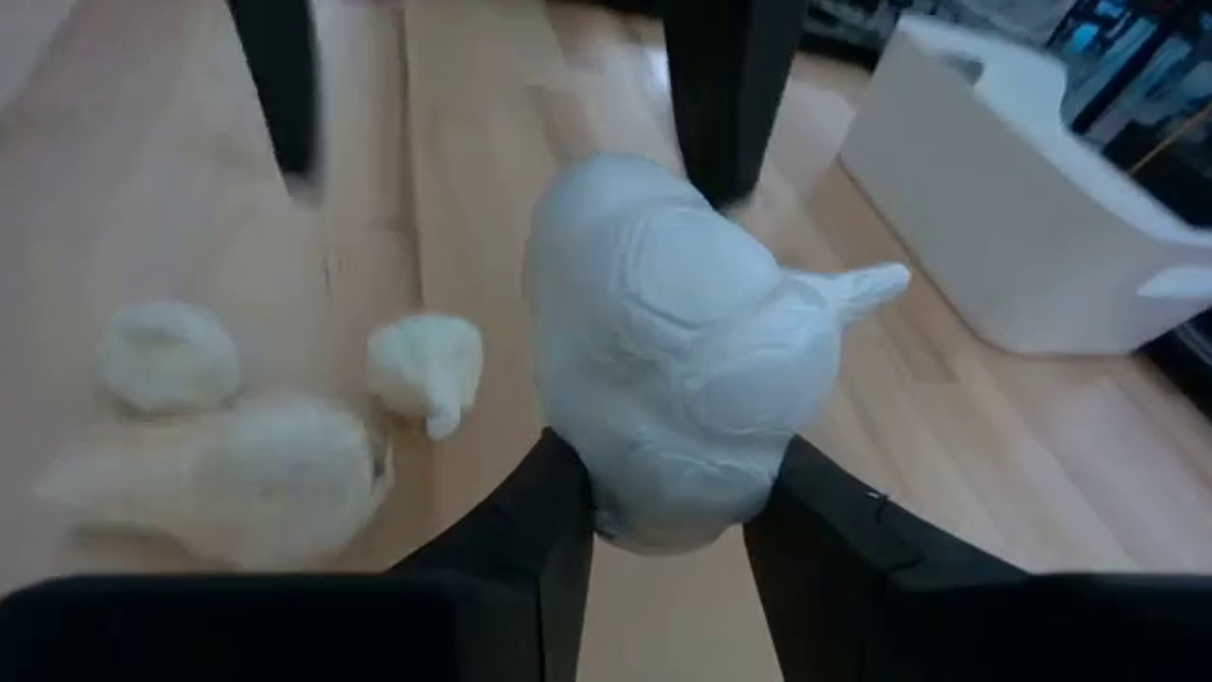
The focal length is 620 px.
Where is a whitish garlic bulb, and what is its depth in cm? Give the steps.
Location: (427, 349)
Edges: (368, 376), (480, 376)
Span in pixels = 480 − 368 = 112 px
True span ≈ 3.1 cm
Depth = focal length × true span ÷ span in pixels = 620 × 3.1 ÷ 112 = 17.2 cm
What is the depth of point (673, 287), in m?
0.077
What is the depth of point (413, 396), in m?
0.167
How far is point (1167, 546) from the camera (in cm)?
24.2
